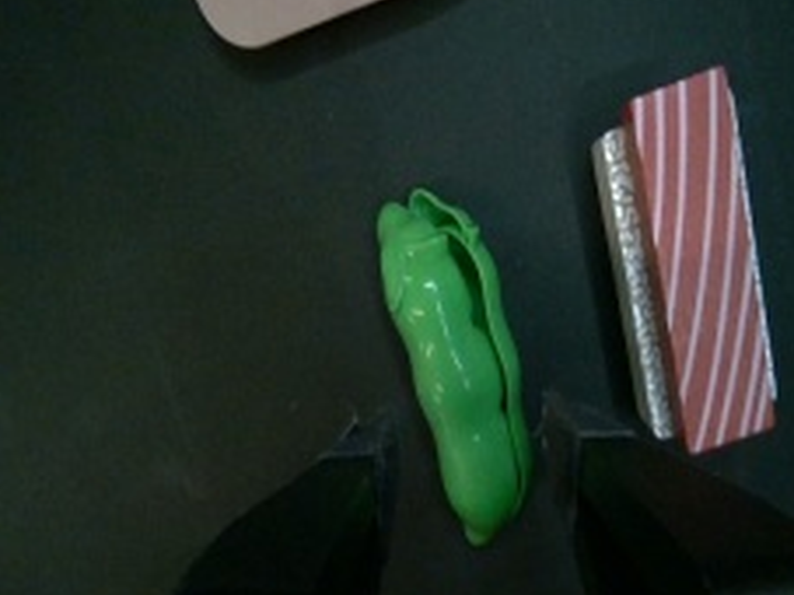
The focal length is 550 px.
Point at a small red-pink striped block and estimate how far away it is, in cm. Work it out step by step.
Location: (683, 138)
Endpoints: (651, 268), (754, 252)
Span in the image = √((754 - 651)² + (268 - 252)²) = 104 px
Physical span ≈ 2.9 cm
Depth = focal length × physical span / span in the image = 550 × 2.9 / 104 = 15.3 cm
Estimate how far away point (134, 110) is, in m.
0.192
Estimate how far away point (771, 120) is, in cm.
17.5
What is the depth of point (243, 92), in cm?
18.9
